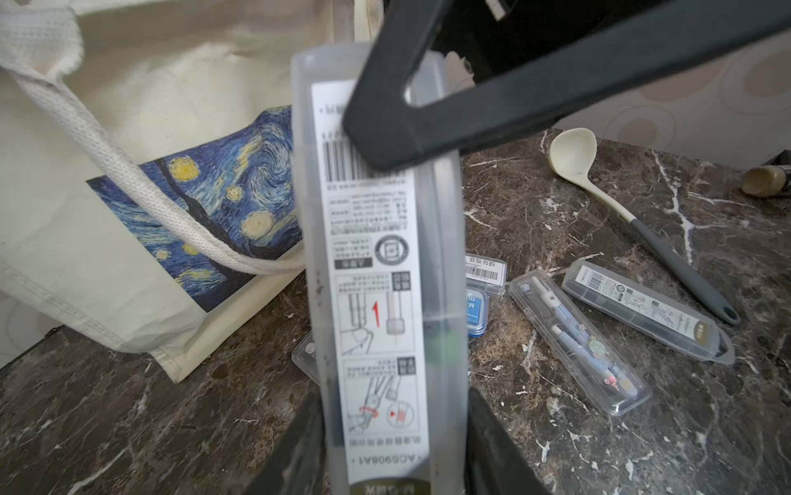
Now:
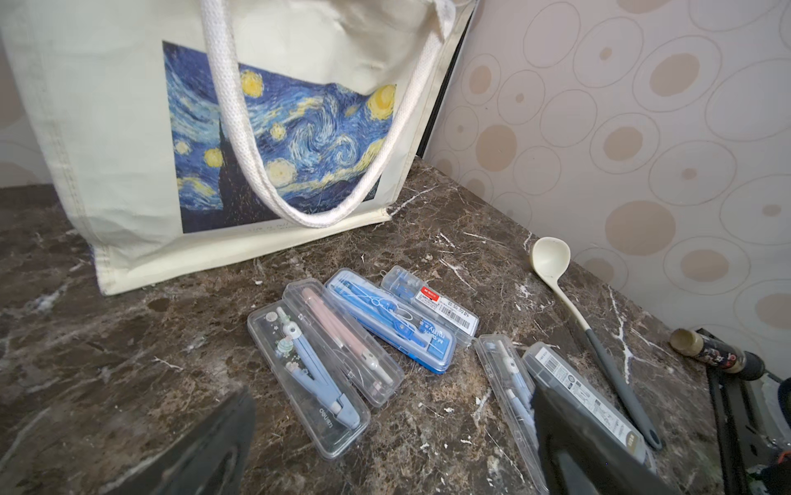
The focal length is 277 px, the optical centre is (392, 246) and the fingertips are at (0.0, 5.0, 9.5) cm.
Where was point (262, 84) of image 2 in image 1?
[194, 162]
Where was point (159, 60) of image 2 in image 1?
[94, 198]
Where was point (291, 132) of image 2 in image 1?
[246, 186]
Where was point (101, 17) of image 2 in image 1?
[24, 199]
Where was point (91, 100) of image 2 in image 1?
[67, 264]
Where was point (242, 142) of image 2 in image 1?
[190, 233]
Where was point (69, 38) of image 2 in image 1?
[15, 229]
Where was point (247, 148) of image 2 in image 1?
[197, 235]
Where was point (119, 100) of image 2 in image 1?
[87, 250]
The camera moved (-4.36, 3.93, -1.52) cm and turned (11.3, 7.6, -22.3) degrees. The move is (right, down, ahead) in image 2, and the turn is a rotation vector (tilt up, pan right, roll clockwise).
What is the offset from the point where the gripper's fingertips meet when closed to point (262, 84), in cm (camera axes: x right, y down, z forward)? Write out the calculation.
Same point in image 1: (194, 162)
Lens distortion: small
Corrected for the turn = (194, 162) rotated by (-11.3, -7.6, 22.3) degrees = (190, 136)
Disparity in x = 190 − 262 = -72 px
Pixels from centre = 190 − 392 = -202 px
Depth = (focal length × move right − pixels from centre × move ahead) ÷ disparity = (277 × (-4.36) − (-202) × (-1.52)) ÷ (-72) = (-1207.72 − 307.04) ÷ (-72) = -1514.76 ÷ (-72) = 21.0 cm
Right of the camera ≈ -9.9 cm
Down from the camera ≈ -11.5 cm
From the fingertips = (right, down, depth) − fingertips = (-9.9, -11.5, 21.0) − (0.0, 5.0, 9.5) = (-9.9, -16.5, 11.5) cm
If I closed now, would that point be between the fingertips? no
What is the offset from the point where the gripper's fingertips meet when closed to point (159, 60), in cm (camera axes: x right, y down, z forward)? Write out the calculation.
Same point in image 1: (94, 198)
Lens distortion: small
Corrected for the turn = (94, 198) rotated by (-11.3, -7.6, 22.3) degrees = (61, 121)
Disparity in x = 61 − 159 = -98 px
Pixels from centre = 61 − 392 = -331 px
Depth = (focal length × move right − pixels from centre × move ahead) ÷ disparity = (277 × (-4.36) − (-331) × (-1.52)) ÷ (-98) = (-1207.72 − 503.12) ÷ (-98) = -1710.84 ÷ (-98) = 17.5 cm
Right of the camera ≈ -14.8 cm
Down from the camera ≈ -11.1 cm
From the fingertips = (right, down, depth) − fingertips = (-14.8, -11.1, 17.5) − (0.0, 5.0, 9.5) = (-14.8, -16.1, 8.0) cm
If I closed now, would that point be between the fingertips? no
